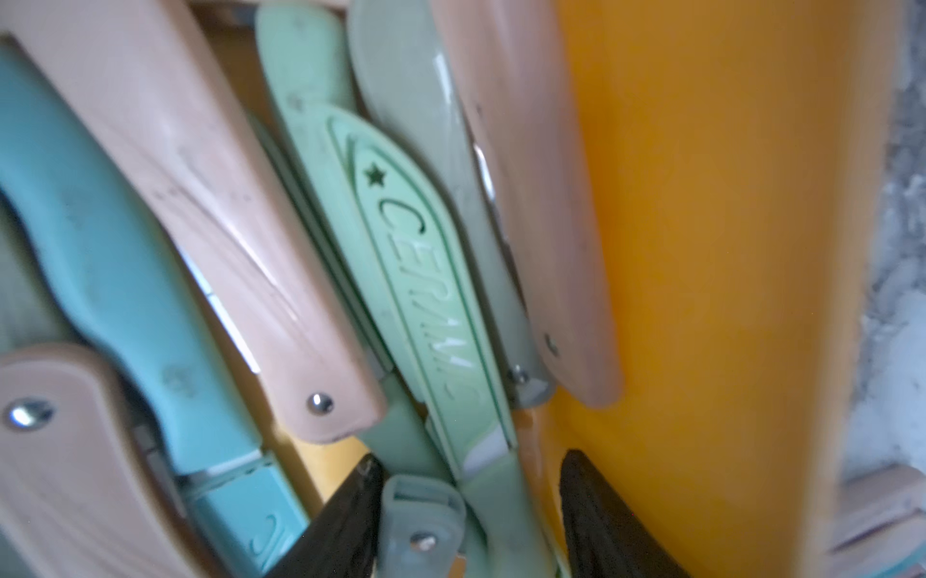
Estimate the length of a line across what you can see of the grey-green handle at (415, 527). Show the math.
True size ~ 2.1 cm
Edges: (380, 525), (464, 530)
Size in pixels = sqrt((464 - 380)**2 + (530 - 525)**2) = 84 px
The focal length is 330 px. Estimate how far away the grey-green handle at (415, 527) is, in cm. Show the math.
Distance = focal length * true size / size in pixels = 330 * 2.1 / 84 = 8.2 cm
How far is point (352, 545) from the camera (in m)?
0.070
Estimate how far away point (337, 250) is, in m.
0.070
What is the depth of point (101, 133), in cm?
5.2
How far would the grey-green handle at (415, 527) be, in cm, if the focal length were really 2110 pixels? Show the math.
Distance = focal length * true size / size in pixels = 2110 * 2.1 / 84 = 52.8 cm
